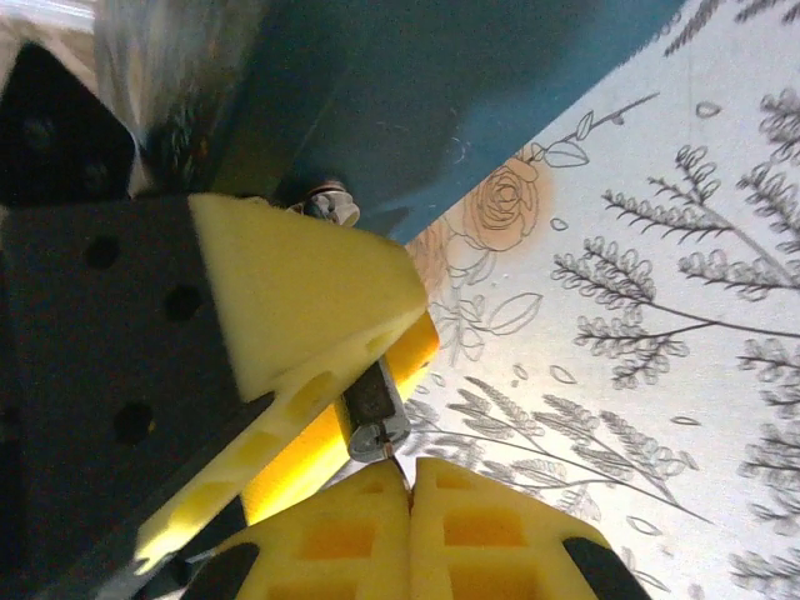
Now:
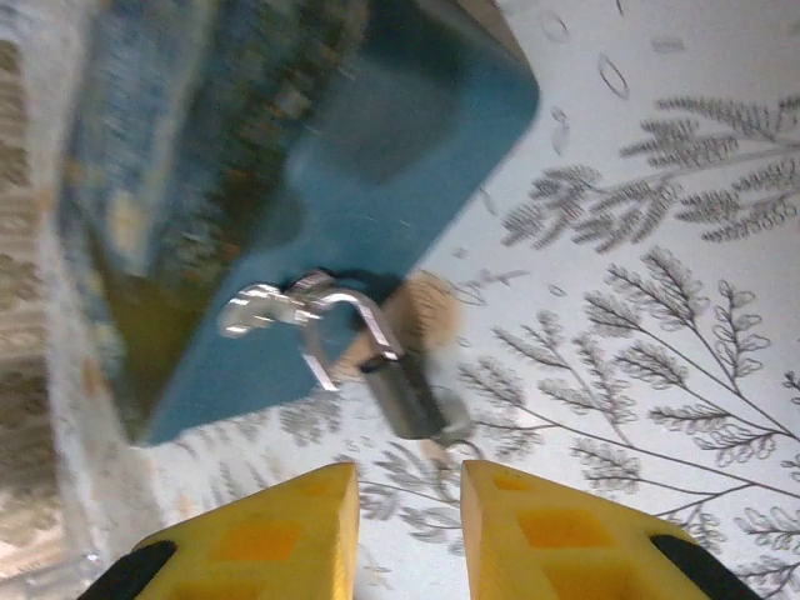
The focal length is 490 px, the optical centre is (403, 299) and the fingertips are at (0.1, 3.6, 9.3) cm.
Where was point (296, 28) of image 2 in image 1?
out of view
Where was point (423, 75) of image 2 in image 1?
out of view
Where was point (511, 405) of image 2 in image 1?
[634, 303]
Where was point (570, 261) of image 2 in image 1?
[729, 53]
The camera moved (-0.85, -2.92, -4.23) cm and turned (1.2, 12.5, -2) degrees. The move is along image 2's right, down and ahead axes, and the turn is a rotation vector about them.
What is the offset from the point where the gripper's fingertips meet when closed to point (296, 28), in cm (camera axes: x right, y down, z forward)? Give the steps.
Match in image 1: out of view, so can't triangulate
Depth ≈ 9.7 cm
Right of the camera = (x - centre x) × depth / focal length = (296 - 403) × 9.7 / 490 = -2.1 cm
Down from the camera = (y - centre y) × depth / focal length = (28 - 299) × 9.7 / 490 = -5.4 cm
From the fingertips = (right, down, depth) - fingertips = (-2.1, -5.4, 9.7) - (0.1, 3.6, 9.3) = (-2.2, -9.0, 0.4) cm
Between the fingers? no
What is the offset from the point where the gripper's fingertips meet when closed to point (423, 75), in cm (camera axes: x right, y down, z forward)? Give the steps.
Match in image 1: out of view, so can't triangulate
Depth ≈ 10.6 cm
Right of the camera = (x - centre x) × depth / focal length = (423 - 403) × 10.6 / 490 = 0.4 cm
Down from the camera = (y - centre y) × depth / focal length = (75 - 299) × 10.6 / 490 = -4.8 cm
From the fingertips = (right, down, depth) - fingertips = (0.4, -4.8, 10.6) - (0.1, 3.6, 9.3) = (0.3, -8.4, 1.3) cm
Between the fingers? no
